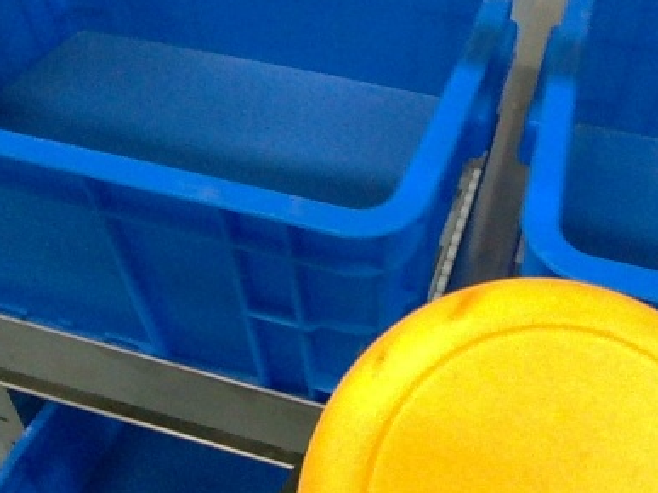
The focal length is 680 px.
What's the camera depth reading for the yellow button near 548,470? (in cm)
6.8 cm
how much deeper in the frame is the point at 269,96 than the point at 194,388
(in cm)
18.8 cm
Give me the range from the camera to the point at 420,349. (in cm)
7.6 cm
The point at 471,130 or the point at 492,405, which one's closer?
the point at 492,405
